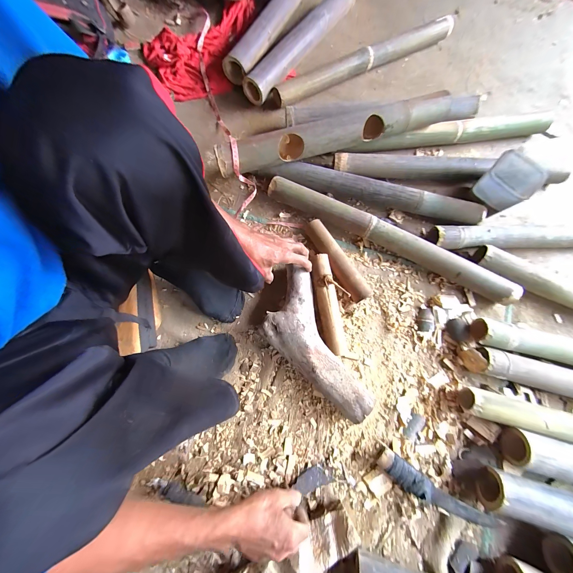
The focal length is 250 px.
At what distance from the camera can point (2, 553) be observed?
0.118 metres

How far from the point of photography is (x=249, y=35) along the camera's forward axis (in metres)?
0.736

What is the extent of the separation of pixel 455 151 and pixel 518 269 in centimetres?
38.2

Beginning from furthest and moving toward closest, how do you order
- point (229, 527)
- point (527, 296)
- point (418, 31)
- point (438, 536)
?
point (418, 31)
point (527, 296)
point (438, 536)
point (229, 527)

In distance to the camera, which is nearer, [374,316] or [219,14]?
[374,316]

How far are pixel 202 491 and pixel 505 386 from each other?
0.698 m

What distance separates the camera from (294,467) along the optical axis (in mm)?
521

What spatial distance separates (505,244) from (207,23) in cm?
113.4

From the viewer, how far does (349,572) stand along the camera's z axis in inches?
18.76

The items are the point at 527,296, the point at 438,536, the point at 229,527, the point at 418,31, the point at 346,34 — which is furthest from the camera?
the point at 346,34

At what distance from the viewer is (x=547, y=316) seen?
0.610 meters

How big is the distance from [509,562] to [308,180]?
0.906m

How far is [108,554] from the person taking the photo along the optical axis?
28.8cm

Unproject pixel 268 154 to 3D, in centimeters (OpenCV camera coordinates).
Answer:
(-4.3, -31.1, 58.2)

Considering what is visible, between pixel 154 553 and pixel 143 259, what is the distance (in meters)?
0.376

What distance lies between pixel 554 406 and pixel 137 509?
823 millimetres

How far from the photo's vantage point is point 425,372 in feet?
1.895

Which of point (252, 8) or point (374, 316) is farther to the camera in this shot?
point (252, 8)

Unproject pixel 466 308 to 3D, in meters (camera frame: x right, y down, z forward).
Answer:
(0.442, 0.053, 0.604)

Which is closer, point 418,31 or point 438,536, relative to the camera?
point 438,536

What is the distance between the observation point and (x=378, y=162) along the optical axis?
0.650 meters

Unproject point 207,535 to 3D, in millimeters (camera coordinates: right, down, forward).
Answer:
(-106, 335, 331)

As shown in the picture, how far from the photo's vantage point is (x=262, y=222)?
0.677 m
